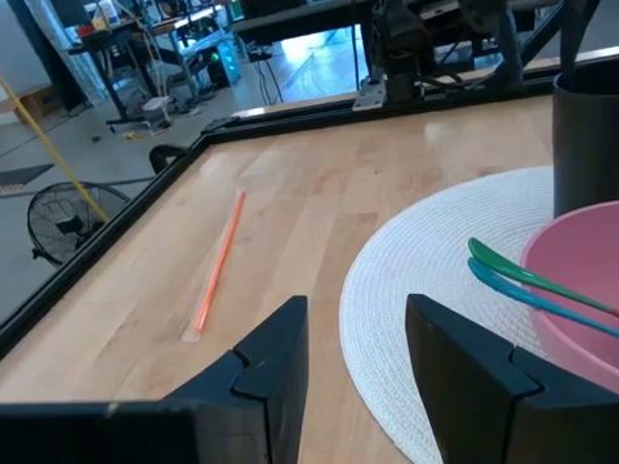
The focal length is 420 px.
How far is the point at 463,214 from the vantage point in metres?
0.416

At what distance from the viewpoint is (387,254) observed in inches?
15.54

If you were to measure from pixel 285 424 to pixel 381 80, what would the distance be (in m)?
0.754

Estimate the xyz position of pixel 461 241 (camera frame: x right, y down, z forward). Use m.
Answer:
(0.140, 0.009, 0.383)

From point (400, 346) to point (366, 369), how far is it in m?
0.031

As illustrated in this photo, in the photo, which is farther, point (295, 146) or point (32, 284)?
point (32, 284)

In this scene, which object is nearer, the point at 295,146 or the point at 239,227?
the point at 239,227

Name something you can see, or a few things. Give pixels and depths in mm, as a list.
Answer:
- orange straw [219, 263]: 455 mm

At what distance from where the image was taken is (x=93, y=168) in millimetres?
3946

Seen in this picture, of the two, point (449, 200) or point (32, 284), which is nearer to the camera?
point (449, 200)

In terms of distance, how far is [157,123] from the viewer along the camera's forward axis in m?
4.581

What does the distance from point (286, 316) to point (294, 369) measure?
0.046 ft

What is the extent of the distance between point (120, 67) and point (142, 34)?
69.2cm

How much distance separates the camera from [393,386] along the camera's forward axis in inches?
10.85

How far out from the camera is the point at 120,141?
4496mm

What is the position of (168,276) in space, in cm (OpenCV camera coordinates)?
(-15.6, 4.9, 46.2)

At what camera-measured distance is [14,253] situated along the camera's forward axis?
2.802 meters

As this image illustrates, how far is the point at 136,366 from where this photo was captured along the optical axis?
1.171 ft
